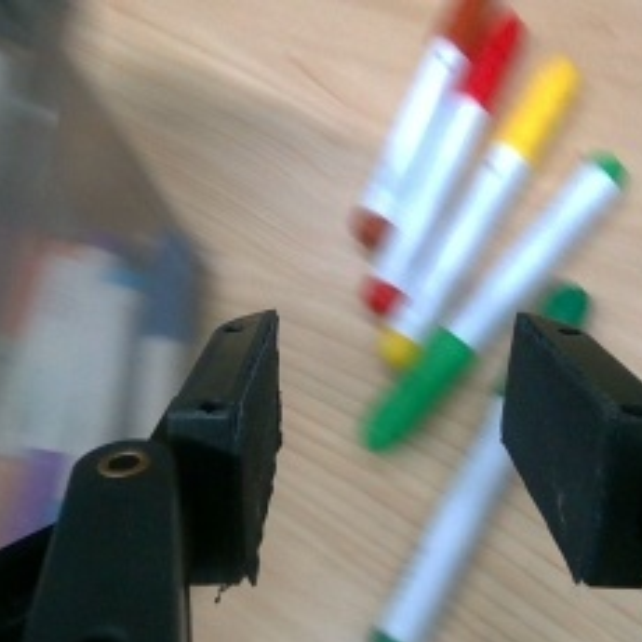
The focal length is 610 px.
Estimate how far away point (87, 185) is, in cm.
25.0
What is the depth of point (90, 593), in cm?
5.1
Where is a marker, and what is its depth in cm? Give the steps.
Position in the image: (551, 241)
Endpoints: (369, 447), (616, 163)
Span in the image = sqrt((616 - 369)**2 + (447 - 163)**2) = 376 px
True span ~ 13.3 cm
Distance from the camera = focal length * true span / span in the image = 610 * 13.3 / 376 = 21.6 cm
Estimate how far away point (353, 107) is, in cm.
26.1
